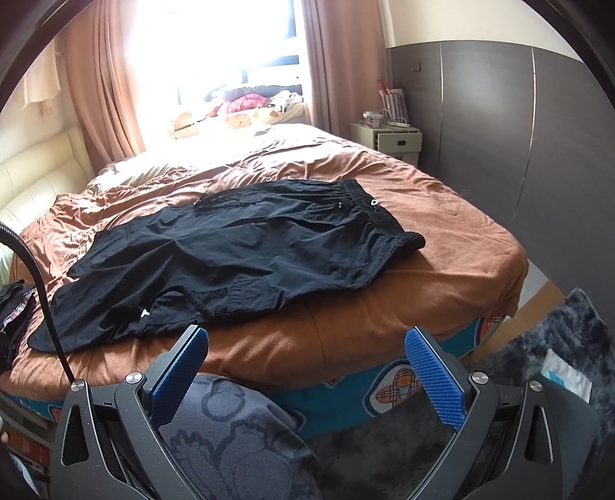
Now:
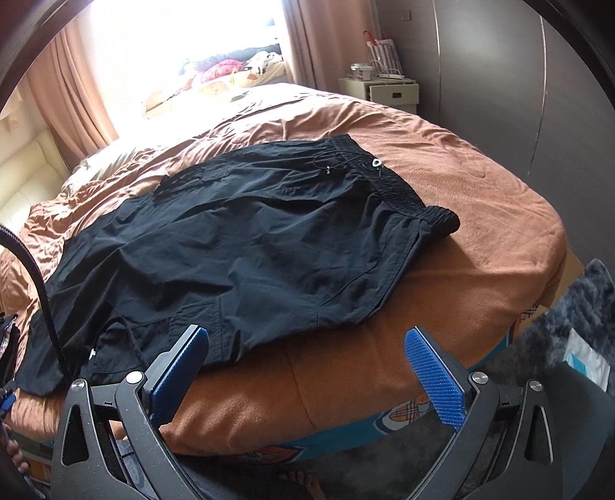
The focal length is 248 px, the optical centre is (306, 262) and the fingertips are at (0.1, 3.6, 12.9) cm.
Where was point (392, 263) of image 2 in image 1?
[377, 262]
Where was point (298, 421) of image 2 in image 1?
[315, 351]
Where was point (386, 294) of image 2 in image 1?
[372, 276]
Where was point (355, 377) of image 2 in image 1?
[353, 323]
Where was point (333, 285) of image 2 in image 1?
[340, 271]
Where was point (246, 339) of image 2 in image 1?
[287, 294]
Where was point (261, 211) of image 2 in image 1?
[294, 227]
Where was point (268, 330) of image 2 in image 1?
[303, 289]
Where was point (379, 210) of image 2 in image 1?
[372, 233]
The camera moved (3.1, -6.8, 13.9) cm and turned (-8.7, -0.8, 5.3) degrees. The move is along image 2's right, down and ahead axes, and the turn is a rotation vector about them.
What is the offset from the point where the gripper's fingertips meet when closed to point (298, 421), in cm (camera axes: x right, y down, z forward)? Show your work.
Same point in image 1: (315, 351)
Lens distortion: too large to triangulate
Depth by eye ≈ 17.8 cm
Right of the camera ≈ -0.7 cm
Down from the camera ≈ 13.5 cm
Offset = (right, down, depth) - fingertips = (-0.7, 13.5, 17.8) - (0.1, 3.6, 12.9) = (-0.8, 9.9, 4.9) cm
Is that point where the fingertips would close? no
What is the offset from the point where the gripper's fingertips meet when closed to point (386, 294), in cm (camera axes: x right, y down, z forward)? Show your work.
Same point in image 1: (372, 276)
Lens distortion: small
With the camera's turn undone = (372, 276) rotated by (8.7, 0.8, -5.3) degrees = (375, 232)
Parallax in y = 232 - 294 = -62 px
Pixels from centre = 232 - 262 = -30 px
Depth = (focal length · move down - pixels from centre · move ahead) / parallax = (248 · (-6.8) - (-30) · 13.9) / (-62) = (-1686.4 - (-417)) / (-62) = -1269.4 / (-62) = 20.5 cm
Right of the camera ≈ 6.9 cm
Down from the camera ≈ 2.8 cm
Offset = (right, down, depth) - fingertips = (6.9, 2.8, 20.5) - (0.1, 3.6, 12.9) = (6.8, -0.8, 7.6) cm
Is that point where the fingertips would close? no
